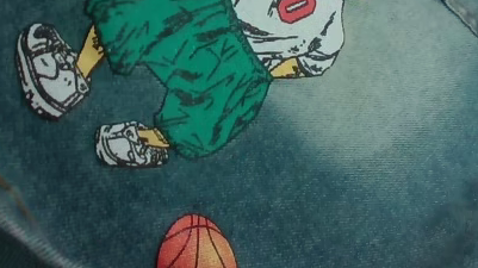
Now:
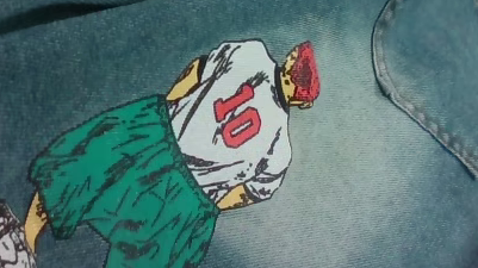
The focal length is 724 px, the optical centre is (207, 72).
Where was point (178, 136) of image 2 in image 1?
[234, 2]
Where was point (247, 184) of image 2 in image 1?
[300, 58]
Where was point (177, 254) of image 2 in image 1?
[230, 109]
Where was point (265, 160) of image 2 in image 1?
[318, 39]
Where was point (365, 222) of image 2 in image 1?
[411, 111]
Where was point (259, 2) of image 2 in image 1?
out of view
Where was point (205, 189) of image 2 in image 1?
[259, 57]
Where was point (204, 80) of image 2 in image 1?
out of view
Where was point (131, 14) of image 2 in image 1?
out of view
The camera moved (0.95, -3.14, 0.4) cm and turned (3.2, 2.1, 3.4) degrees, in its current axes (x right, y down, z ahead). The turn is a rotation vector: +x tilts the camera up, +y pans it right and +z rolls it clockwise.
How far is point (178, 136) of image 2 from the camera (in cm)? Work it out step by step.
Same point in image 1: (234, 2)
Lens distortion: small
Corrected for the turn = (234, 2) rotated by (-3.2, -2.1, -3.4) degrees = (204, 42)
Parallax in y = 42 - 136 = -94 px
Pixels from centre = 42 - 72 = -30 px
Depth = (focal length * move down - pixels from centre * move ahead) / parallax = (724 * (-3.14) - (-30) * 0.4) / (-94) = (-2273.36 - (-12)) / (-94) = -2261.36 / (-94) = 24.1 cm
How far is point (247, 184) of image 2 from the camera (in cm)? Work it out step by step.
Same point in image 1: (300, 58)
Lens distortion: small
Corrected for the turn = (300, 58) rotated by (-3.2, -2.1, -3.4) degrees = (273, 94)
Parallax in y = 94 - 184 = -90 px
Pixels from centre = 94 - 72 = 22 px
Depth = (focal length * move down - pixels from centre * move ahead) / parallax = (724 * (-3.14) - 22 * 0.4) / (-90) = (-2273.36 - 8.8) / (-90) = -2282.16 / (-90) = 25.4 cm
